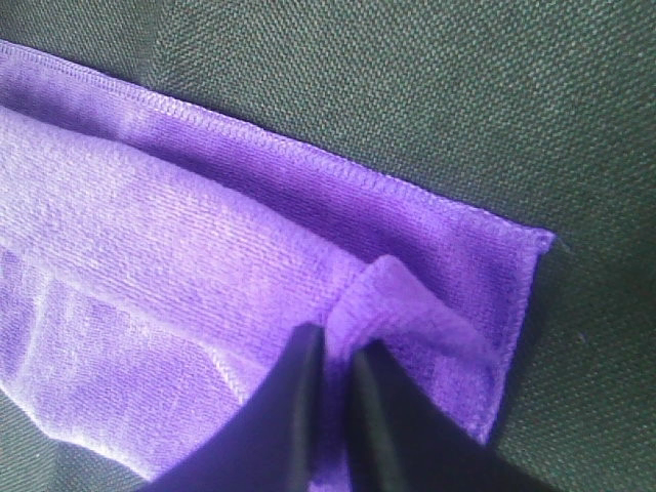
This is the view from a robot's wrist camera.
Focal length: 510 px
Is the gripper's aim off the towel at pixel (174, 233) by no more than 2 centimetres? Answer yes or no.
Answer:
No
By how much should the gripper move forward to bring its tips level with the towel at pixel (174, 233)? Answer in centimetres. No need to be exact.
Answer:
4 centimetres
